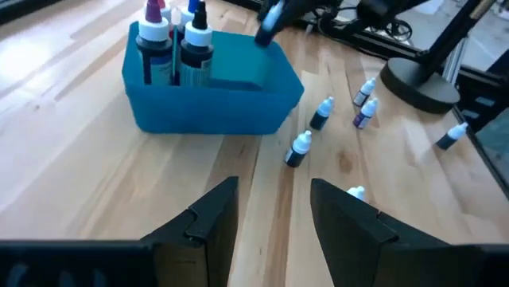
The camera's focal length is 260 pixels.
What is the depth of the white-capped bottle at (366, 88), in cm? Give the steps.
Real span ≈ 4.8 cm
Endpoints: (356, 104), (374, 78)
Apparent span = √((374 − 356)² + (104 − 78)²) = 32 px
Depth = focal length × real span ÷ apparent span = 260 × 4.8 ÷ 32 = 39.0 cm
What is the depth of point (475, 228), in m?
0.304
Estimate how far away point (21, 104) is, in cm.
25.6
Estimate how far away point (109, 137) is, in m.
0.257
